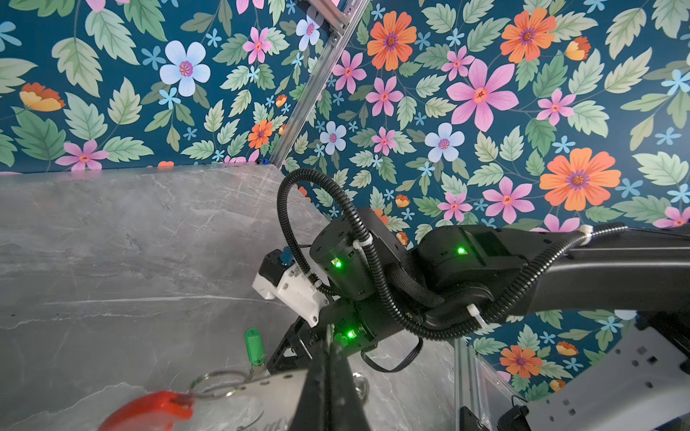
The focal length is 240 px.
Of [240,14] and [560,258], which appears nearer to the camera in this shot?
[560,258]

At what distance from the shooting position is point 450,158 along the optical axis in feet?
1.96

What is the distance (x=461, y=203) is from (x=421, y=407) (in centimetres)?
42.7

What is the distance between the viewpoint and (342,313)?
24.6cm

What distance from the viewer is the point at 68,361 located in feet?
0.76

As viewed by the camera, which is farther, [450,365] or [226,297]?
[450,365]

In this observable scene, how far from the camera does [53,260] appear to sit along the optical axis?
27.8 centimetres

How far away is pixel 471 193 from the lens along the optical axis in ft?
1.94

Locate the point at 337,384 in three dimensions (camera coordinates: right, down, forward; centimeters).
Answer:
(0.2, 4.6, 7.1)

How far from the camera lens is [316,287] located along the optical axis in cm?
27.6

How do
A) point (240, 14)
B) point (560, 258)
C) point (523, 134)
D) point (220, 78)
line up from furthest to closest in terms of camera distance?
1. point (523, 134)
2. point (220, 78)
3. point (240, 14)
4. point (560, 258)

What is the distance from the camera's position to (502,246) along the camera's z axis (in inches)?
8.30

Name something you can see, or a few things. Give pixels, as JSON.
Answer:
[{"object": "red segment", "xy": [150, 408]}]

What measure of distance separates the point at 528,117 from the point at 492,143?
0.07 metres

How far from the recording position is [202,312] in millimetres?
333

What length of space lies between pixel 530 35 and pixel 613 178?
31.0 centimetres

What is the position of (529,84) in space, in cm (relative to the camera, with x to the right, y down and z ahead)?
(41.2, -25.9, 50.0)

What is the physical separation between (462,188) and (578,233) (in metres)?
0.43
